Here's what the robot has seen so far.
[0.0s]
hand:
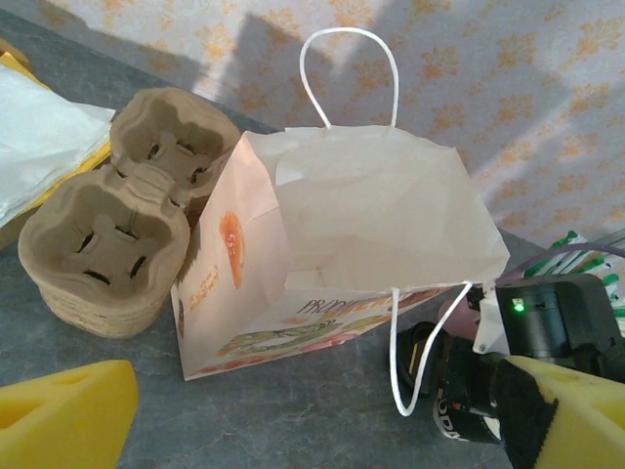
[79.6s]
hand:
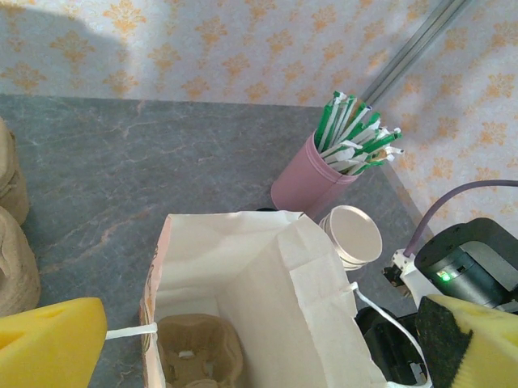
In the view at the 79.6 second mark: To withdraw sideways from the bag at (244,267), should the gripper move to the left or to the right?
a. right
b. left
a
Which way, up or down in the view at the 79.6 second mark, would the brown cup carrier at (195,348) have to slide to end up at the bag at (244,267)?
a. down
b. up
b
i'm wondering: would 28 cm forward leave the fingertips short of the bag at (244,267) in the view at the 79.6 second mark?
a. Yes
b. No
b
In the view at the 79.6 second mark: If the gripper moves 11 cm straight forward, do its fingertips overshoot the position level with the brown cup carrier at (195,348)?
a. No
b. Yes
a
